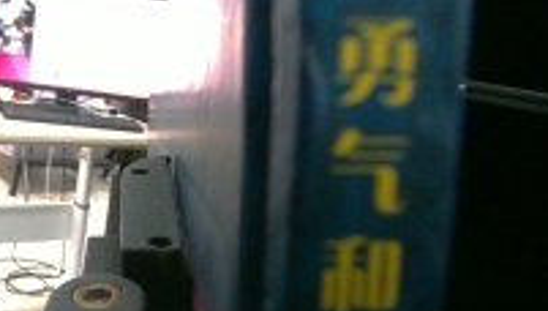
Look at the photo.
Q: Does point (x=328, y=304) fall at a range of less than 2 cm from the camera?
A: no
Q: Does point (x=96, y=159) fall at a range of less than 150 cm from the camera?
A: no
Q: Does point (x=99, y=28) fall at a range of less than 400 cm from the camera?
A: yes
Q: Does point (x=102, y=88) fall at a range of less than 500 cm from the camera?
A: yes
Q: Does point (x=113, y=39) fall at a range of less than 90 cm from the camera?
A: no
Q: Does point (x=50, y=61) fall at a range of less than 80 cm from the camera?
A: no
